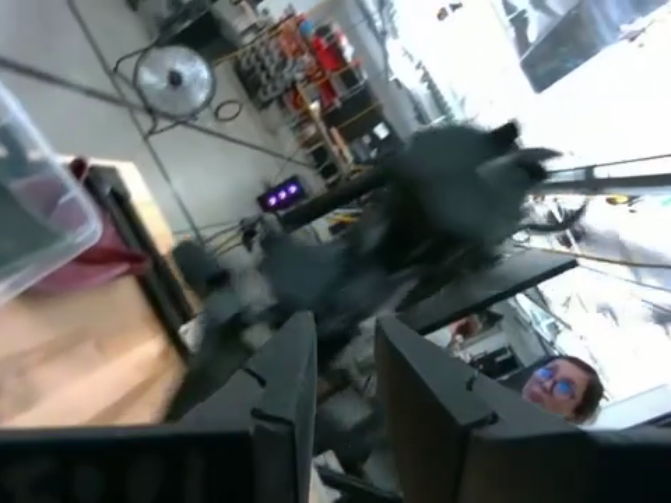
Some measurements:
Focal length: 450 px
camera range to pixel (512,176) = 22.4 centimeters
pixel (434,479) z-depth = 7.1 centimeters
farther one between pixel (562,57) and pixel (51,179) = pixel (562,57)
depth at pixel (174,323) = 71.0 centimeters
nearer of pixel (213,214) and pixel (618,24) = pixel (618,24)
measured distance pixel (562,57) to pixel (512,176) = 360.1 centimeters
